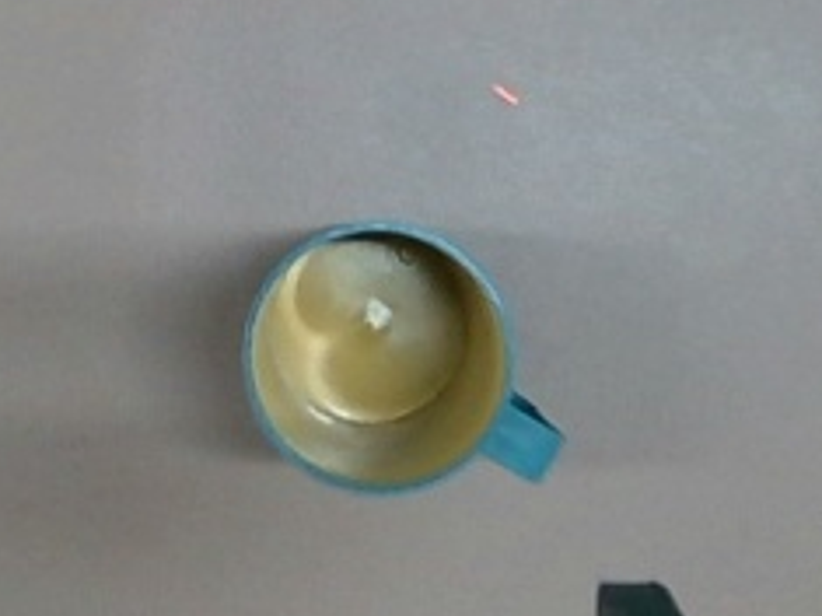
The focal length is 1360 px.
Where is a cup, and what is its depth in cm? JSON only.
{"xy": [376, 341], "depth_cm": 50.1}
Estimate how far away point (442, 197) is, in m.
0.505
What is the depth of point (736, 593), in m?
0.492
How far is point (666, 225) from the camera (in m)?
0.500
